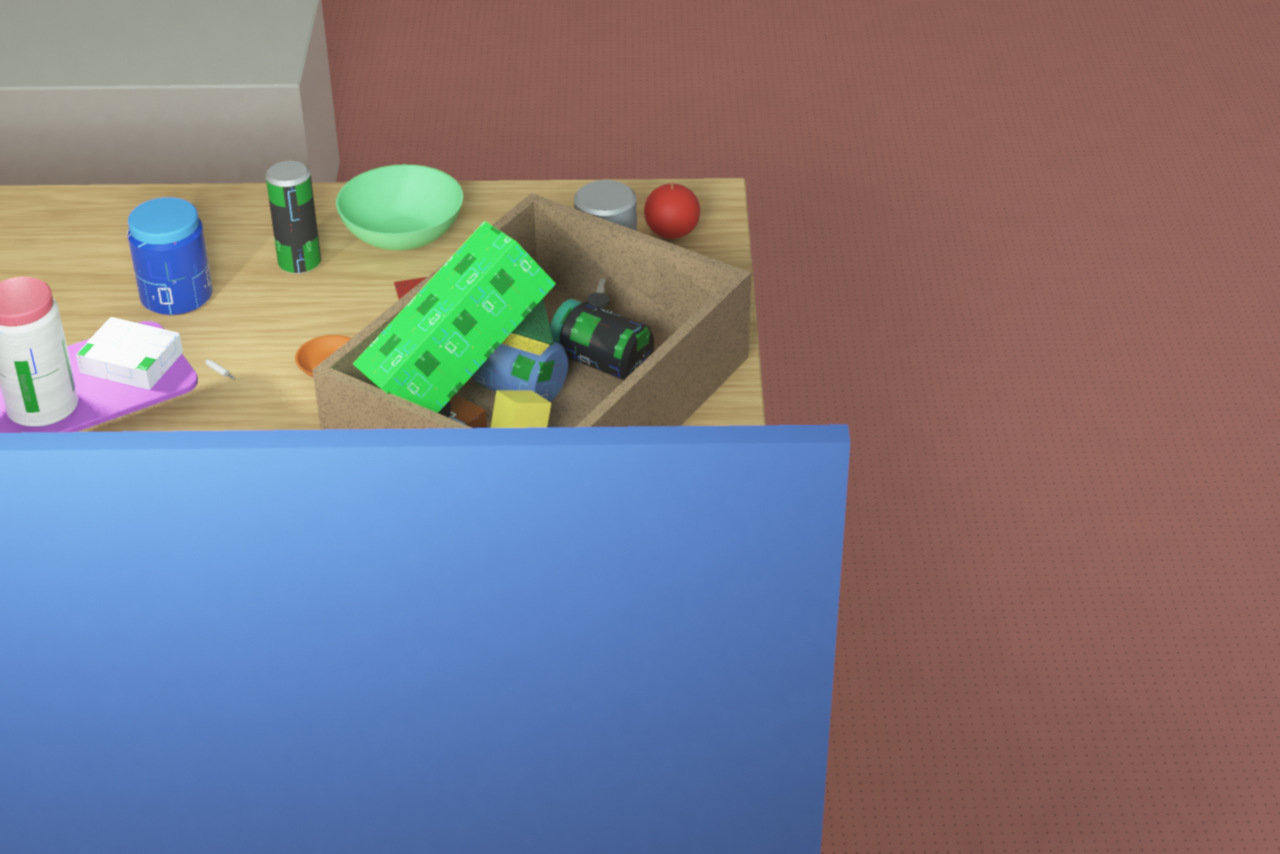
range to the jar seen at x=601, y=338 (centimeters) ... 239
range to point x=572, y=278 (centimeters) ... 253
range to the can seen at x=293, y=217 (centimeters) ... 254
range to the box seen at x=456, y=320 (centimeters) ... 223
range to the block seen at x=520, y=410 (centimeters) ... 227
